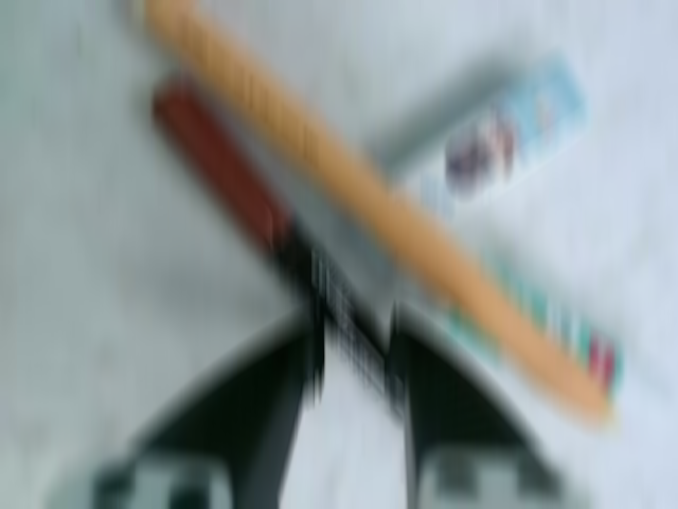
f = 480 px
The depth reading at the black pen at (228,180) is 12.3 cm.
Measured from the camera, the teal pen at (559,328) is 12.9 cm away.
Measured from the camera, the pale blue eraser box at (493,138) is 10.7 cm away.
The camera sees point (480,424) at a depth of 9.0 cm.
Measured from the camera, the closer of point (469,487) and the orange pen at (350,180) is point (469,487).
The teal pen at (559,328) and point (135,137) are 12.3 cm apart.
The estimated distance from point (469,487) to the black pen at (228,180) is 8.9 cm.
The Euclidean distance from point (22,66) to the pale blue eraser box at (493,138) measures 11.4 cm.
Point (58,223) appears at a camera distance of 12.7 cm.
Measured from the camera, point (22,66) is 11.7 cm away.
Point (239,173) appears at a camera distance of 12.3 cm.
